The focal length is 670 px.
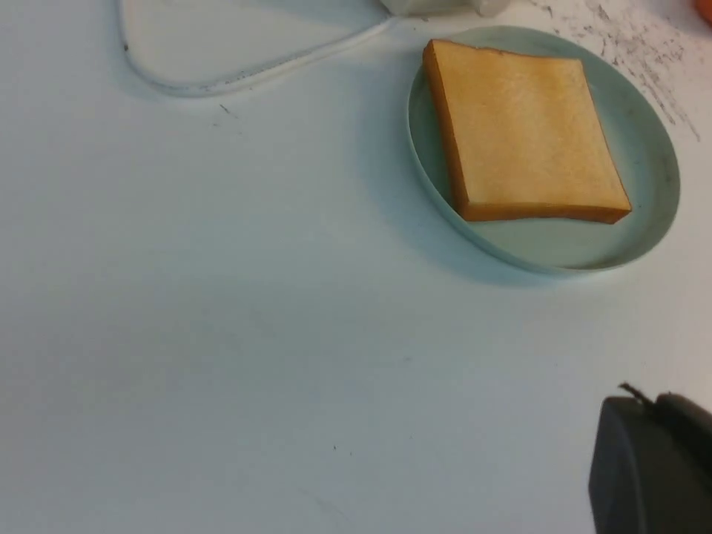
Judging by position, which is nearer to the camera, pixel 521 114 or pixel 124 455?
pixel 124 455

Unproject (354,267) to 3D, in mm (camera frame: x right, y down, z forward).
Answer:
(-1, 0, 362)

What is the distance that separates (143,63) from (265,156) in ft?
0.291

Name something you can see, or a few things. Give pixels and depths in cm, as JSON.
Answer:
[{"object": "plate", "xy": [646, 200], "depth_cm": 43.2}]

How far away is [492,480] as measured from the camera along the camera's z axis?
0.325 metres

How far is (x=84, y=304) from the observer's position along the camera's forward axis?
1.050 ft

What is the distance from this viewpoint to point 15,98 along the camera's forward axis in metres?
0.362

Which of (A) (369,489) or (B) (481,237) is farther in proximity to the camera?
(B) (481,237)

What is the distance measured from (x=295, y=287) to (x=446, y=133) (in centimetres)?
12.4

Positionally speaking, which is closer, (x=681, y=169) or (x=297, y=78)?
(x=297, y=78)

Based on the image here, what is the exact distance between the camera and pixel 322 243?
0.365 metres

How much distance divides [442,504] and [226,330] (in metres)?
0.133

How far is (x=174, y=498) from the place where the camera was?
11.41 inches

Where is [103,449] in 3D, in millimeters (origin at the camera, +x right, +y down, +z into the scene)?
(-108, 78, 293)

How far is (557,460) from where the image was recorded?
1.108ft

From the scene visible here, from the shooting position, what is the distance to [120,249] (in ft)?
1.105

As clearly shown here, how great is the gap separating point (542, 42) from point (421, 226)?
17.7cm

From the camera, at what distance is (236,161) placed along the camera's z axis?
0.377m
